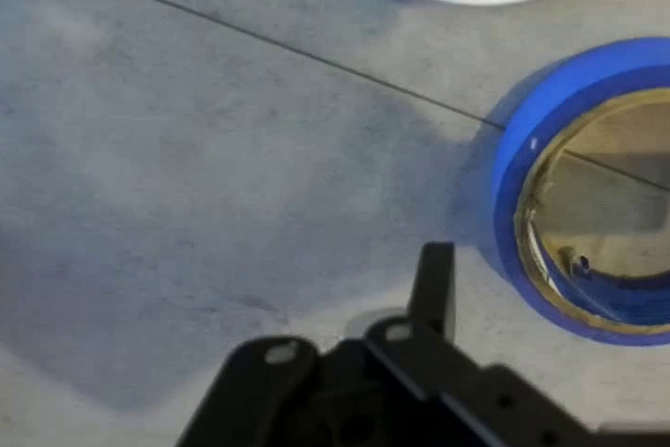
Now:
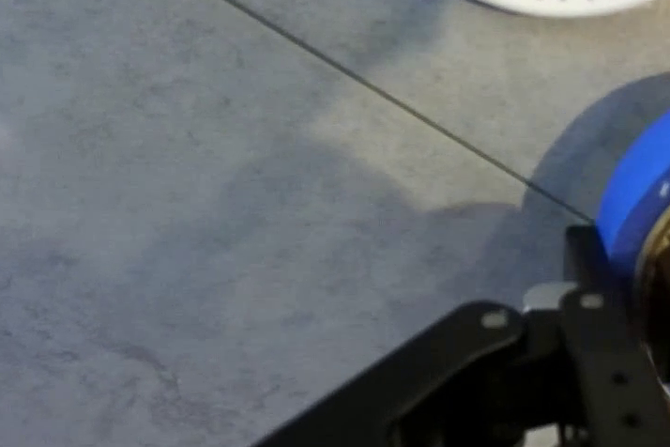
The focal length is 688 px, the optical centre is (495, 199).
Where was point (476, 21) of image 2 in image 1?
[451, 13]
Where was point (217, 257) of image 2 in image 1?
[295, 227]
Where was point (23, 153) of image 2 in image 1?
[142, 173]
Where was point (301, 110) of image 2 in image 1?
[330, 108]
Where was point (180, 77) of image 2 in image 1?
[236, 99]
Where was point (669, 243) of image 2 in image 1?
on the gripper
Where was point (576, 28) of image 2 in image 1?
[536, 3]
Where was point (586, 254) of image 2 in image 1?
on the gripper
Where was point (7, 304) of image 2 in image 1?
[158, 280]
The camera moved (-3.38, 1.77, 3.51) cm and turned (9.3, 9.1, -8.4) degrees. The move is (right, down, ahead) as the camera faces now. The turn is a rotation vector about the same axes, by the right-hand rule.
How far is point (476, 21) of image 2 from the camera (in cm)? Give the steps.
Match in image 1: (451, 13)
Lens distortion: small
Without the rotation = (451, 13) rotated by (-9.3, -9.1, 8.4) degrees = (362, 114)
Parallax in x = 362 − 476 = -114 px
Pixels from centre = 362 − 495 = -133 px
Depth = (focal length × move right − pixels from centre × move ahead) / parallax = (688 × (-3.38) − (-133) × 3.51) / (-114) = (-2325.44 − (-466.83)) / (-114) = -1858.61 / (-114) = 16.3 cm
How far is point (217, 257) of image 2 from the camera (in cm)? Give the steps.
Match in image 1: (295, 227)
Lens distortion: small
Without the rotation = (295, 227) rotated by (-9.3, -9.1, 8.4) degrees = (154, 305)
Parallax in x = 154 − 217 = -63 px
Pixels from centre = 154 − 495 = -341 px
Depth = (focal length × move right − pixels from centre × move ahead) / parallax = (688 × (-3.38) − (-341) × 3.51) / (-63) = (-2325.44 − (-1196.91)) / (-63) = -1128.53 / (-63) = 17.9 cm
